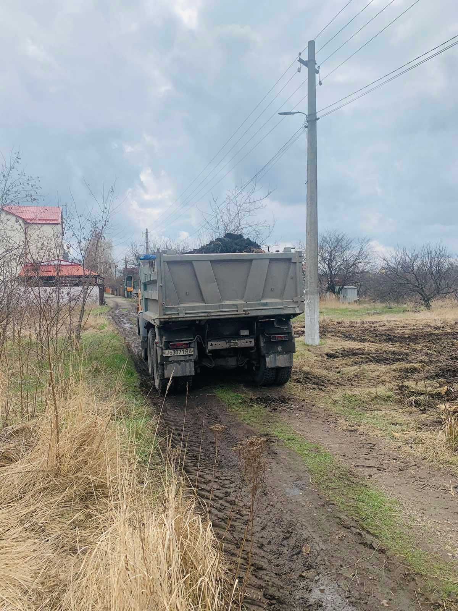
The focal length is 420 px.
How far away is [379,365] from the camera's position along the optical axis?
341 inches

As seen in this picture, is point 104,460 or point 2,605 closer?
point 2,605

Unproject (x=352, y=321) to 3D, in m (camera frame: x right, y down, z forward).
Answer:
(4.98, 0.64, 17.12)

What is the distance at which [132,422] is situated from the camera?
17.5ft

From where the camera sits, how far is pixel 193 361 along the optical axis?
22.0 ft

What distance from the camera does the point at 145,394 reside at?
735cm

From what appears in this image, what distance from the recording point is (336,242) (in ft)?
110

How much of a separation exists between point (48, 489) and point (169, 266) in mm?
3668

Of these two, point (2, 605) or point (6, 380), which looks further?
point (6, 380)

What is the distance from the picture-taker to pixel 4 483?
3.34 metres

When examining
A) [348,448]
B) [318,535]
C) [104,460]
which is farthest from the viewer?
[348,448]

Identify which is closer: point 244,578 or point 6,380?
point 244,578

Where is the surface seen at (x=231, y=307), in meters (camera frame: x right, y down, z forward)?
(0.04, 0.04, 6.60)

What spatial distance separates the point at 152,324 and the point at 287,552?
5.41 m

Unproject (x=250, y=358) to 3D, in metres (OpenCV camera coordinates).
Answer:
(0.38, 0.92, 7.33)

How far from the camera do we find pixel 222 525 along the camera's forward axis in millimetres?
3225

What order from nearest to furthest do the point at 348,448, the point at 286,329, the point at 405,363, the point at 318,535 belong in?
the point at 318,535 → the point at 348,448 → the point at 286,329 → the point at 405,363

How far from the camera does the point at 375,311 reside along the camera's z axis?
73.0ft

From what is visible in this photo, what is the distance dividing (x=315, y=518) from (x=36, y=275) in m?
4.43

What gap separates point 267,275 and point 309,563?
184 inches

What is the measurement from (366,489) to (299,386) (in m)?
3.80

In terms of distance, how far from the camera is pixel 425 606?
7.70ft

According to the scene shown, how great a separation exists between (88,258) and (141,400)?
8.79 feet
